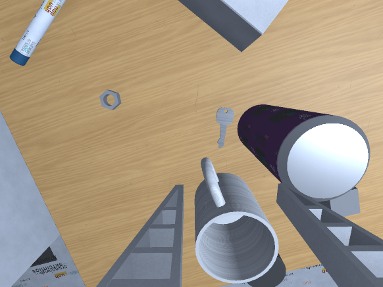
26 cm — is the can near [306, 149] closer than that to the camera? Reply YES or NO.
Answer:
YES.
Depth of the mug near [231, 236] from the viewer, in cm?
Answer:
26.0 cm.
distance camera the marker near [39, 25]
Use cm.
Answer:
22.7 cm.
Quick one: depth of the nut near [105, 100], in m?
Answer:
0.251 m.
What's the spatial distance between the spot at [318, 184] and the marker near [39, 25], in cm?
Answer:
28.6 cm.
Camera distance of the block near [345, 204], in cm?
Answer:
25.0 cm.
